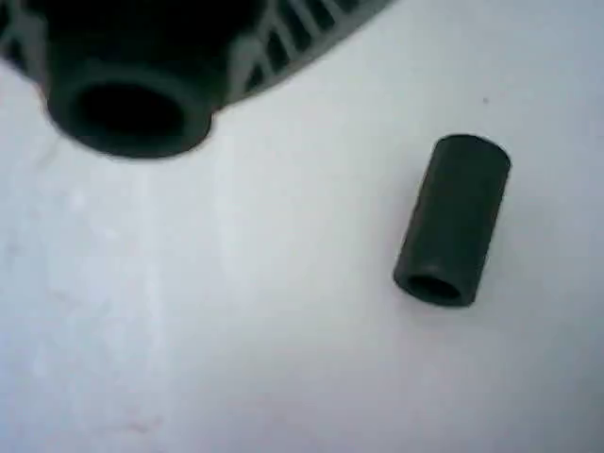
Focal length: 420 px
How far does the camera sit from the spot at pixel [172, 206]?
25.4cm
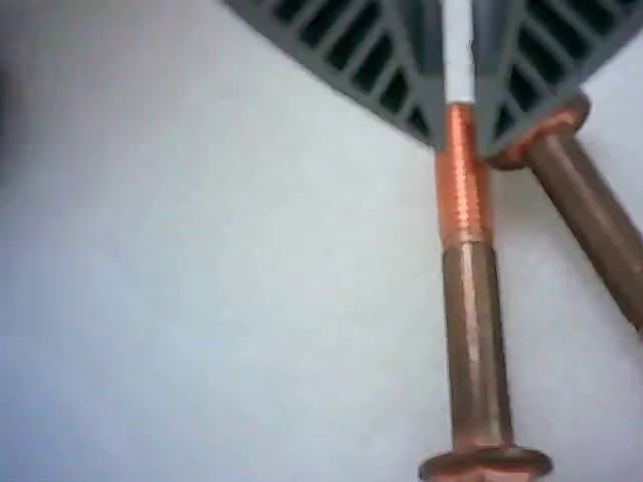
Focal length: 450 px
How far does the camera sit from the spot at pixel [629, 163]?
16.3cm
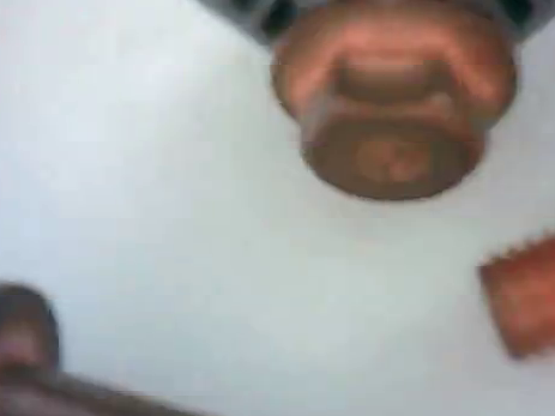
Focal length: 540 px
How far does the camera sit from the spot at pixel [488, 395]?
9.5cm
